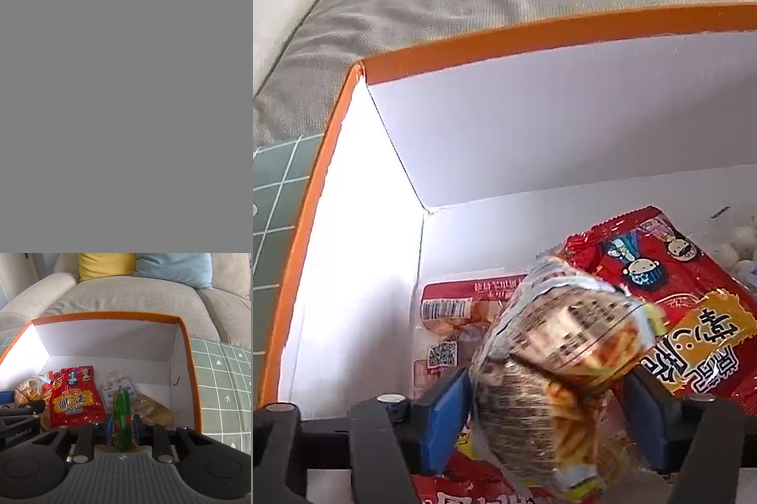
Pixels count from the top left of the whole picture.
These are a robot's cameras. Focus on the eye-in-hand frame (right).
- depth of the red bag at <707, 326>
- Looks like 0.194m.
- Which of the spot at pixel <455, 222> and the orange-rimmed white box at <611, 32> is at the greater distance from the camera?
- The farther one is the spot at pixel <455, 222>.
- Identify the one closer to the camera: the spot at pixel <507, 394> or the spot at pixel <389, 448>.
- The spot at pixel <389, 448> is nearer.
- The spot at pixel <365, 500> and the red bag at <707, 326>: distance?
- It's about 0.163m.
- How far is the spot at pixel <365, 500> from where the picture was taken?
- Somewhere near 0.067m.
- From the camera's viewpoint, is the spot at pixel <264, 223> closer in than the spot at pixel <550, 481>?
- no
